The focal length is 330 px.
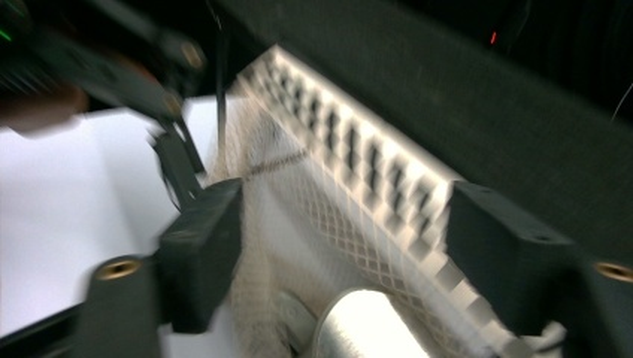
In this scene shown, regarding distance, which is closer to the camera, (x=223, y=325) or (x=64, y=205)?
(x=223, y=325)

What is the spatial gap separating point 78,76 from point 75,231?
292 millimetres

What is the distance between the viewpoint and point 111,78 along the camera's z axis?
4.71 inches

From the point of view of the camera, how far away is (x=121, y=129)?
0.461m

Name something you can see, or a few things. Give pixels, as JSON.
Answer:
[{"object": "mesh", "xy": [314, 202]}, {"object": "can", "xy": [366, 325]}]

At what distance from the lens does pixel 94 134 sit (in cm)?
44.2

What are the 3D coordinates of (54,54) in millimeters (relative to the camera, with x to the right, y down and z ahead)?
(-91, -43, 112)

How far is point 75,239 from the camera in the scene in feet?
1.087

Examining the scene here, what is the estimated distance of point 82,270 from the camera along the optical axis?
0.311 m

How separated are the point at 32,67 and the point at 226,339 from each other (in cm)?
25.6

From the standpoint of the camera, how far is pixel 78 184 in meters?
0.381

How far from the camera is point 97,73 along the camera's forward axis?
118 millimetres

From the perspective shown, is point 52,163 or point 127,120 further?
point 127,120

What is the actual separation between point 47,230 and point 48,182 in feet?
0.238

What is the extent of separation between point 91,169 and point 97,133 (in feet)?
0.238

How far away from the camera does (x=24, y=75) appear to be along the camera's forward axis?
0.112m

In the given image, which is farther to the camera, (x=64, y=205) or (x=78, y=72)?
(x=64, y=205)

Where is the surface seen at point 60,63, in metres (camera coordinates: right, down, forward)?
(-0.090, -0.041, 0.113)
